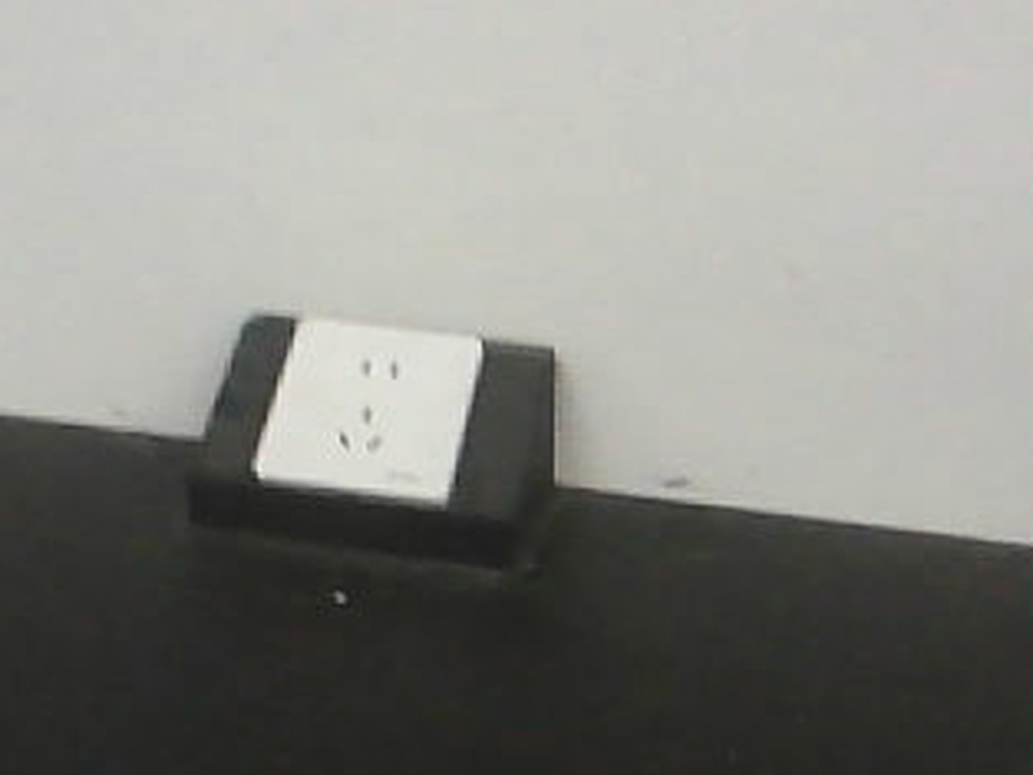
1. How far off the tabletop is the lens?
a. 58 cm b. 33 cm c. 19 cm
b
